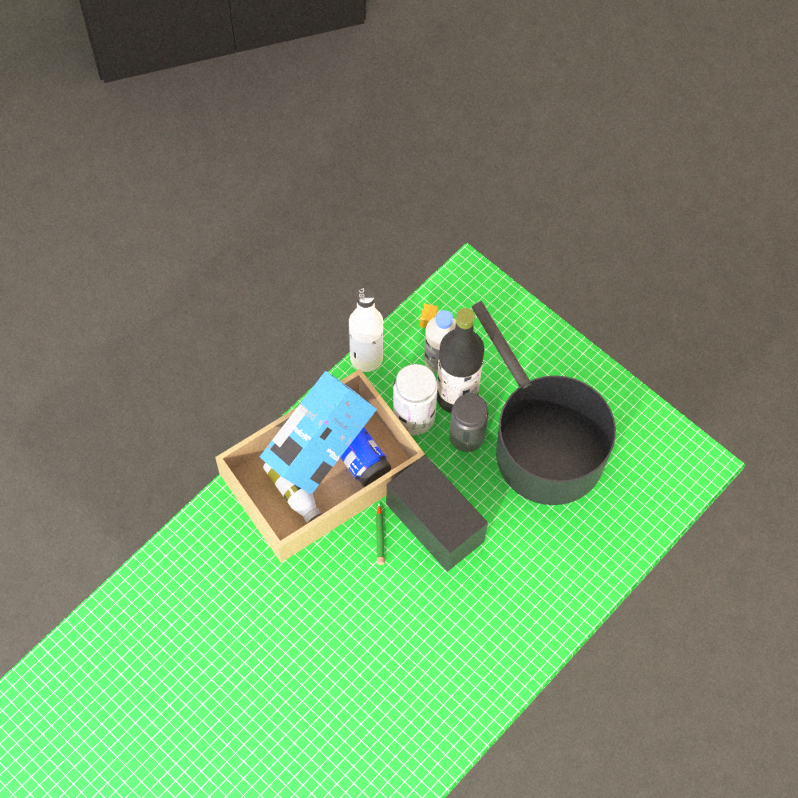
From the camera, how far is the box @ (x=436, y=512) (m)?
2.56 m.

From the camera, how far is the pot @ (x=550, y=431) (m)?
2.73 m.

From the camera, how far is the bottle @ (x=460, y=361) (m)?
2.57 m.

